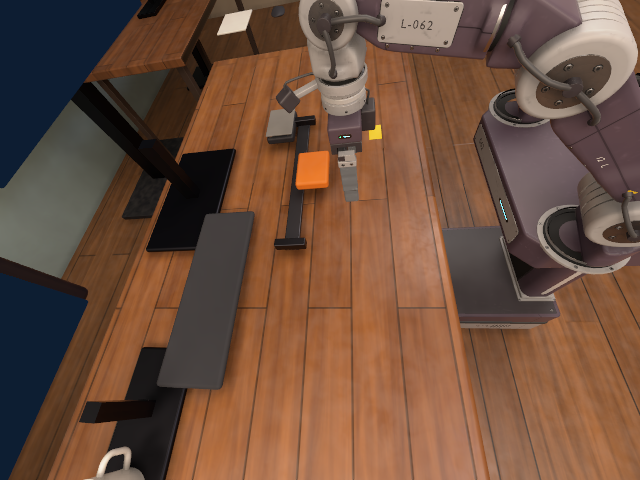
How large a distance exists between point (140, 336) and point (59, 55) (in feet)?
1.925

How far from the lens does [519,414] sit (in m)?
1.061

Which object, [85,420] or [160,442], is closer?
[85,420]

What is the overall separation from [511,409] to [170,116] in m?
3.064

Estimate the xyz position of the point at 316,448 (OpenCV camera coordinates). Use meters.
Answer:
(-0.006, 0.383, 0.505)

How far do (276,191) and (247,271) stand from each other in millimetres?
259

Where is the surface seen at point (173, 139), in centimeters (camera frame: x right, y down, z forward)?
(-118.4, -81.2, 221.9)

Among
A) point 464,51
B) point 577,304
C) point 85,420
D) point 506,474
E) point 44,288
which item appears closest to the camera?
point 464,51

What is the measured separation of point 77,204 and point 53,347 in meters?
2.028

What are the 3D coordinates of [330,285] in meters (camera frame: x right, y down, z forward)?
(0.025, 0.108, 0.650)

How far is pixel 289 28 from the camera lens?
2.864m

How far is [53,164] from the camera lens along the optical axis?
176.1cm

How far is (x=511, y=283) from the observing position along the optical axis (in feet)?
3.490

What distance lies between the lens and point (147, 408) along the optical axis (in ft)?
1.820

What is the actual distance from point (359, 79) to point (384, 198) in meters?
0.422

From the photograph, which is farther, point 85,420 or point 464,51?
point 85,420

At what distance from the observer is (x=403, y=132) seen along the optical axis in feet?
2.779

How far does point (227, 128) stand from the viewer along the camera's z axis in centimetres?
100.7

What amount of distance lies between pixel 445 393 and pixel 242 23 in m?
1.714

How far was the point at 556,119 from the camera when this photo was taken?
315mm

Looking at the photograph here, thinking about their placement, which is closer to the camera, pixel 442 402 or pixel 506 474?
pixel 442 402

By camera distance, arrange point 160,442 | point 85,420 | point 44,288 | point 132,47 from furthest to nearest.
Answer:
1. point 132,47
2. point 160,442
3. point 85,420
4. point 44,288

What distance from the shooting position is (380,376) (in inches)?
21.36
